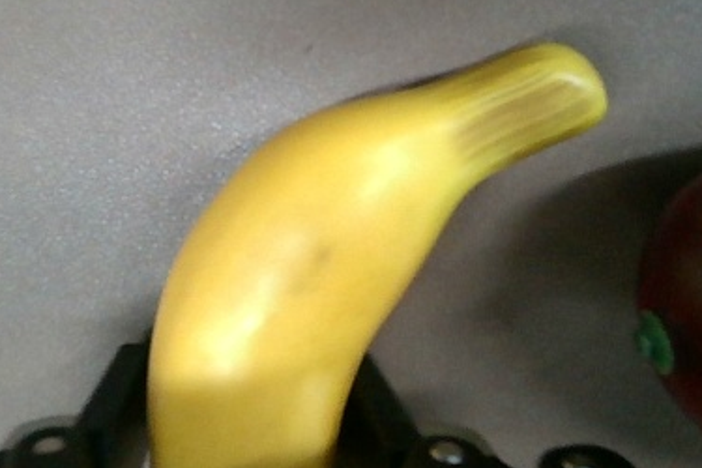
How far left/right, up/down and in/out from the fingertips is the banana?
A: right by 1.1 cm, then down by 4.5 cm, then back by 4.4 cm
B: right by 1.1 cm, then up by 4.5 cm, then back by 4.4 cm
B: right by 1.1 cm, then up by 4.5 cm, then back by 4.4 cm
